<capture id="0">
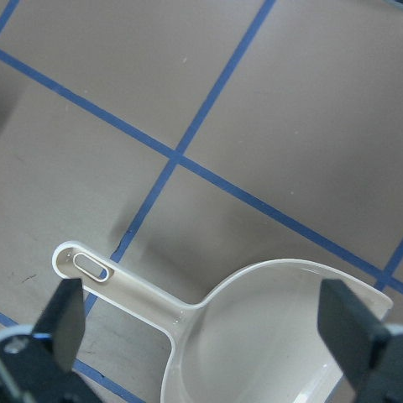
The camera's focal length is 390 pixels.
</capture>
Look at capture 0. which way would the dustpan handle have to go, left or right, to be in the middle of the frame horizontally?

right

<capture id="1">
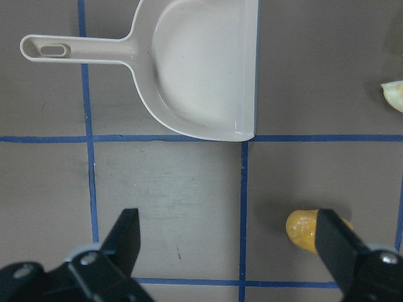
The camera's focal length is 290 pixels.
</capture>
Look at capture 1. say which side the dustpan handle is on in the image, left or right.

left

